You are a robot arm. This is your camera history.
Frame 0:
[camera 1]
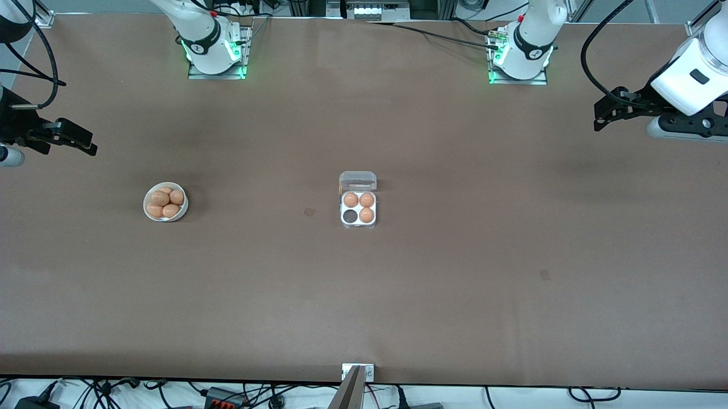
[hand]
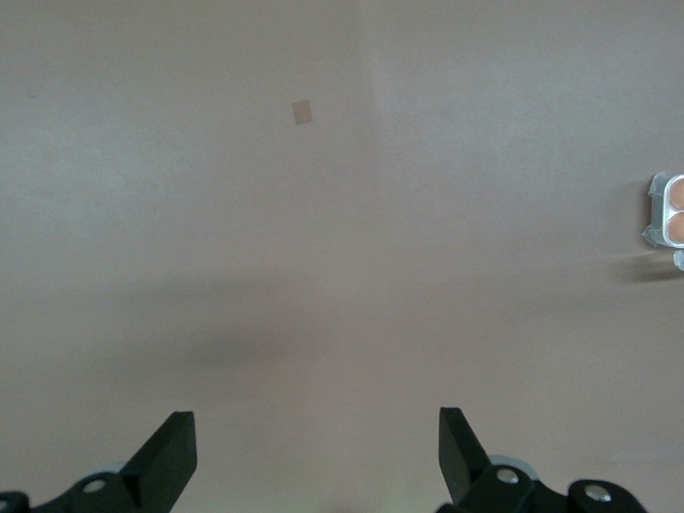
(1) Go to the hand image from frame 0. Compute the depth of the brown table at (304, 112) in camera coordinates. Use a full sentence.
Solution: Judging by eye, the brown table at (304, 112) is 22.1 inches from the camera.
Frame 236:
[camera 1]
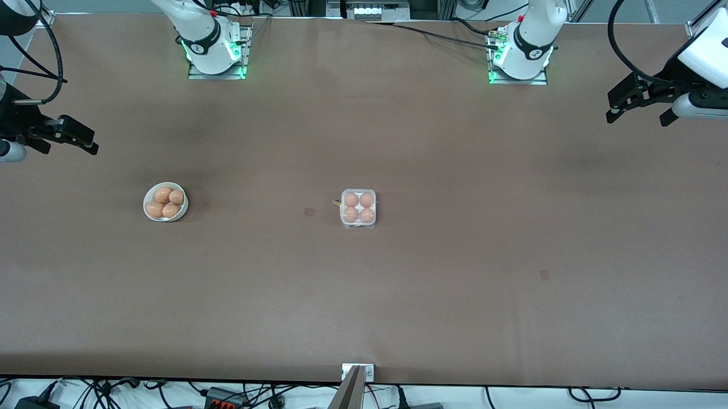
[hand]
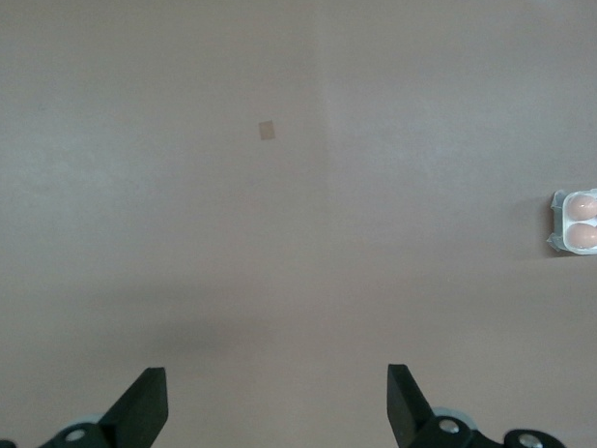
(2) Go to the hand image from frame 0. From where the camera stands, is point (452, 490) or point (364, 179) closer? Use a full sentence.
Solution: Of point (452, 490) and point (364, 179), the camera is closer to point (452, 490).
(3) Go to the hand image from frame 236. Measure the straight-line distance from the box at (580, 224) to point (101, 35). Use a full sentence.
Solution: Measured point to point, the box at (580, 224) and point (101, 35) are 32.6 inches apart.
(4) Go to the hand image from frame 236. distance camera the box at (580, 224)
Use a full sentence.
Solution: Measured from the camera, the box at (580, 224) is 23.4 inches away.
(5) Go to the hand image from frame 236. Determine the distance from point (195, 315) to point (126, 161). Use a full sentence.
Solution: Point (195, 315) and point (126, 161) are 11.1 inches apart.
